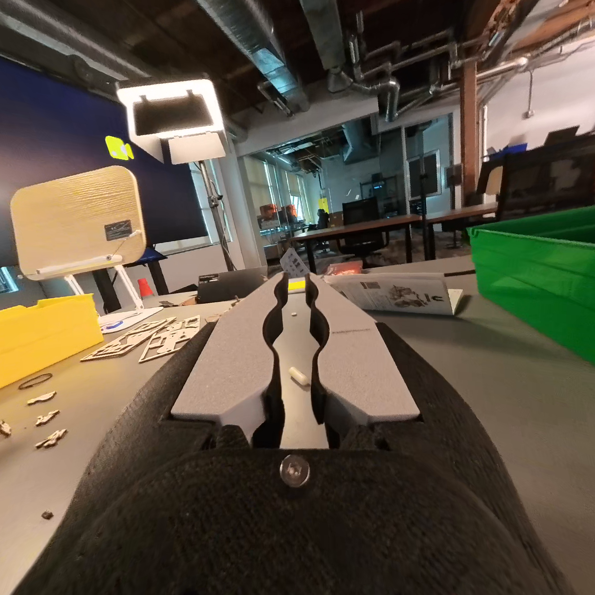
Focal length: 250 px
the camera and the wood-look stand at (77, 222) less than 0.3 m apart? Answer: No
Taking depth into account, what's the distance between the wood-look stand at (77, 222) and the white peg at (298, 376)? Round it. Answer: 0.70 m
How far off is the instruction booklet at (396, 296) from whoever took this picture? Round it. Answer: 0.35 m
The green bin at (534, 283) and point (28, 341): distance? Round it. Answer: 0.72 m
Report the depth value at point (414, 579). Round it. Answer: 0.04 m
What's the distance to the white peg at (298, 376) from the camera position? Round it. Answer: 0.26 m
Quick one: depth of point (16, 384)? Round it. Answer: 0.40 m
